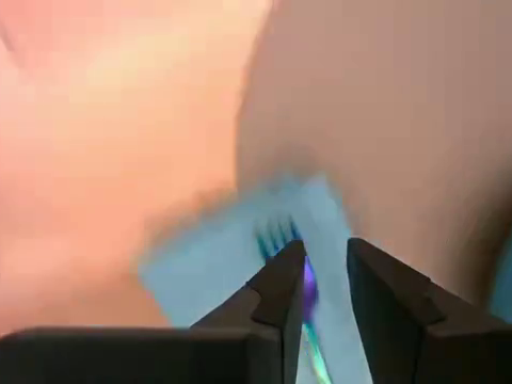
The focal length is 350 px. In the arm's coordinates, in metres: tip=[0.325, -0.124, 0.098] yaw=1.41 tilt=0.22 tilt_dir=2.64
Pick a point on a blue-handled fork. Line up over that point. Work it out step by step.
Blue-handled fork: pixel (277, 237)
Spot straight below the gripper: (302, 209)
Offset right in the image ≈ -0.014 m
Offset up in the image ≈ -0.015 m
Image right, in the arm's axes = (cos(yaw), sin(yaw)) = (cos(1.41), sin(1.41)) = (0.160, 0.987)
Image up, in the arm's axes = (-sin(yaw), cos(yaw)) = (-0.987, 0.160)
Move = offset right × image right + offset up × image up = -0.014 × (0.160, 0.987) + (-0.015) × (-0.987, 0.160) = (0.013, -0.016) m
Goal = tip + move = (0.325, -0.124) + (0.013, -0.016) = (0.338, -0.140) m
Length of the move = √(0.013² + (-0.016)²) = 0.021 m
Lined up to begin with (within 0.02 m)? 0.021 ≥ 0.02, so no
